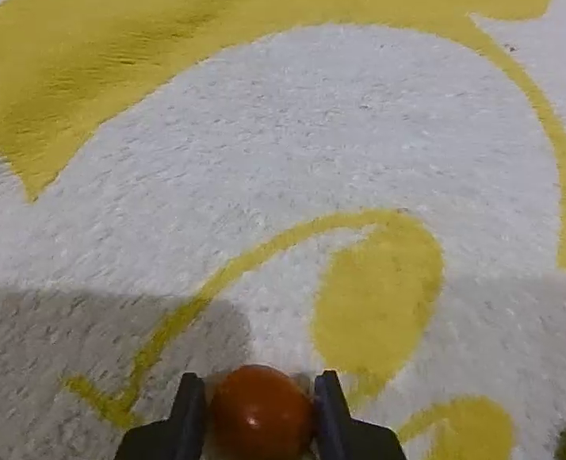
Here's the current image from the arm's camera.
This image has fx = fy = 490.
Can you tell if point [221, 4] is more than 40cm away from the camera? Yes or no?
no
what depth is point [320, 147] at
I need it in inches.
about 6.3in
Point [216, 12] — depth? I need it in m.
about 0.173m
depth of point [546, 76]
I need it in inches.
about 7.8in
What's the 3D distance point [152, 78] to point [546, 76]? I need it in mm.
about 174mm
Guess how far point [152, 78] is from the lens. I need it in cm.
about 15.7cm
